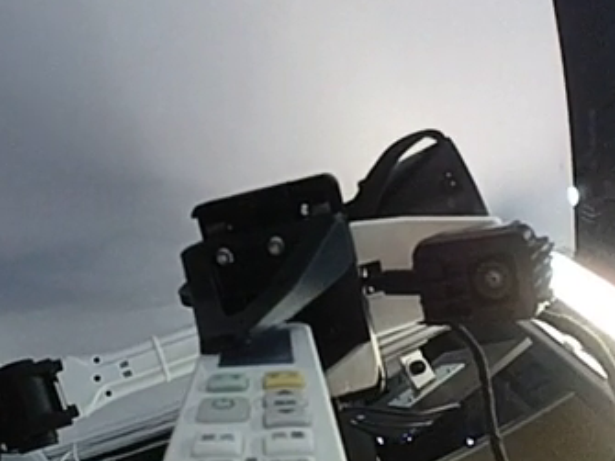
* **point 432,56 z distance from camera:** 31.9 in
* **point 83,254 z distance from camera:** 29.4 in
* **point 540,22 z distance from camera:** 33.4 in
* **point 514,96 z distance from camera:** 34.6 in
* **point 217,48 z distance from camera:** 28.0 in
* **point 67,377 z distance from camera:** 22.9 in
